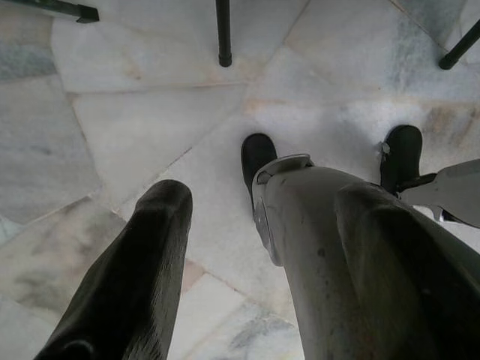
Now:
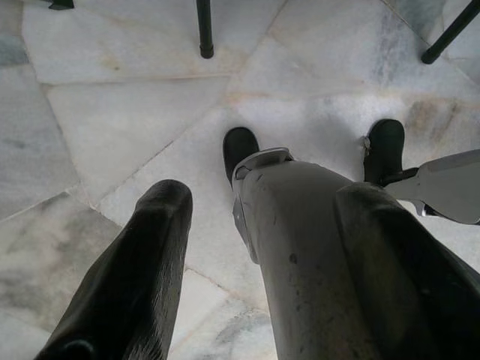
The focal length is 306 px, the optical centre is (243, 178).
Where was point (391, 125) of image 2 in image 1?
[408, 131]
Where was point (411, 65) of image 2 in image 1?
[428, 71]
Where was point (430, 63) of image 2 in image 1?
[448, 68]
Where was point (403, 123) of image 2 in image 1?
[420, 129]
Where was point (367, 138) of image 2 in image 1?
[385, 143]
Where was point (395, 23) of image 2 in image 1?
[412, 30]
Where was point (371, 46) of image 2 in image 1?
[388, 53]
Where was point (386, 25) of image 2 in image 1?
[403, 32]
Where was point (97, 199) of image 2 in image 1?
[118, 203]
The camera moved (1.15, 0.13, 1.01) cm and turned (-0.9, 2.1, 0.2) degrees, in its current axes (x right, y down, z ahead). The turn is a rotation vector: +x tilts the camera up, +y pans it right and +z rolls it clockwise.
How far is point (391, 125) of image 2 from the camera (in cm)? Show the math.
Same point in image 1: (408, 131)
Lens distortion: small
Without the rotation = (408, 131) rotated by (0.9, -2.1, -0.2) degrees = (394, 126)
Parallax in x = 394 - 391 = 3 px, too small to triangulate
Estimated depth ~ 57.9 cm
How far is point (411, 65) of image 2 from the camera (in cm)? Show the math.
Same point in image 1: (428, 71)
Lens distortion: small
Without the rotation = (428, 71) rotated by (0.9, -2.1, -0.2) degrees = (414, 67)
Parallax in x = 414 - 411 = 3 px, too small to triangulate
Estimated depth ~ 58.0 cm
